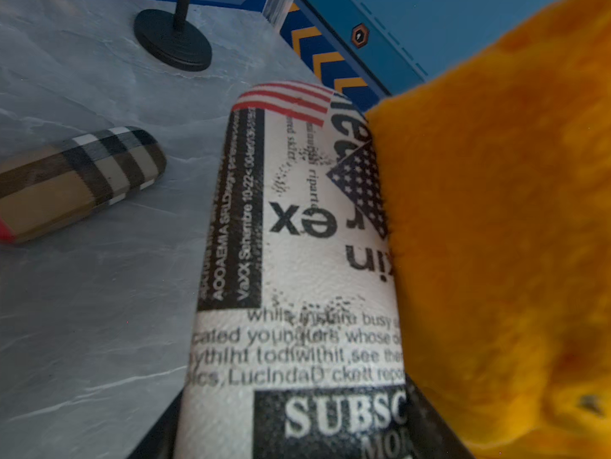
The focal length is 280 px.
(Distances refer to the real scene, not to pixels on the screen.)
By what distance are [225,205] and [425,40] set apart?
0.69 metres

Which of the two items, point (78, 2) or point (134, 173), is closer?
point (134, 173)

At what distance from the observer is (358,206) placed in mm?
93

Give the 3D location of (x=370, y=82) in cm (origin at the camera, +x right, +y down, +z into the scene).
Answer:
(16.0, -33.9, 69.2)

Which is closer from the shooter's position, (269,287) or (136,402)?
(269,287)

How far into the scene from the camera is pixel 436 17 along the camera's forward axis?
56.9cm

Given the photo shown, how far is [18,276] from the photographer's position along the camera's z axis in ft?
0.72

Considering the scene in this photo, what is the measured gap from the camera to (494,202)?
75 millimetres

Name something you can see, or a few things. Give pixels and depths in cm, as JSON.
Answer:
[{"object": "plaid brown eyeglass case", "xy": [59, 186], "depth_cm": 23.1}, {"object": "cloth", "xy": [541, 215], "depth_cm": 6.6}]

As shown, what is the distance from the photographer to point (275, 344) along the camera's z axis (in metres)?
0.07

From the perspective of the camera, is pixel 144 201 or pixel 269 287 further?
pixel 144 201

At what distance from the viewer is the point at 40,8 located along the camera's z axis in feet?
1.14

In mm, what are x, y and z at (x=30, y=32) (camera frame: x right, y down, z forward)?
(-323, -216, 323)

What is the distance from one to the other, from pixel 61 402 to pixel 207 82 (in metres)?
0.41

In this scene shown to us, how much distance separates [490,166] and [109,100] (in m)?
0.41

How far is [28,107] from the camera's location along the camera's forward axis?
28.3 centimetres

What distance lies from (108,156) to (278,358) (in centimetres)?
28.2

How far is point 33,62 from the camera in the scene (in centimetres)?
30.8
